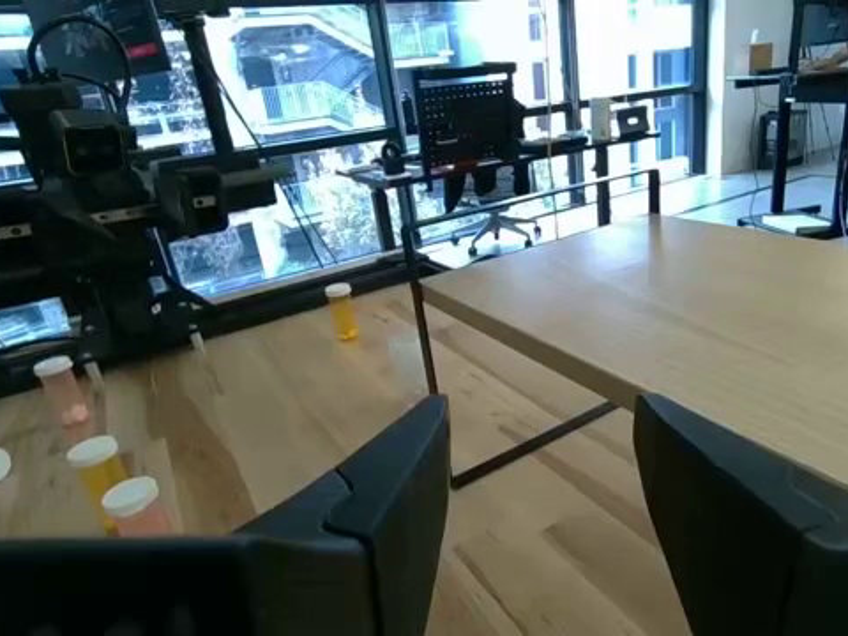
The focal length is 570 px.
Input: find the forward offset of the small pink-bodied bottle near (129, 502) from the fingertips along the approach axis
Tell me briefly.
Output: Something like 154 millimeters.
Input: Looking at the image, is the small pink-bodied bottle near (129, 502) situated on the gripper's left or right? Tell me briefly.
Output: Left, judging by the image.
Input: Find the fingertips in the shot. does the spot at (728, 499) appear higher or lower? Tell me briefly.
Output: In the shot, the spot at (728, 499) appears lower than the fingertips.
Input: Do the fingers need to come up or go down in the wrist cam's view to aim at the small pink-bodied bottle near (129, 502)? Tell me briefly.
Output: The answer is down.
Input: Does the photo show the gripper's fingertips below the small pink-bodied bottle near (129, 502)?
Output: No.
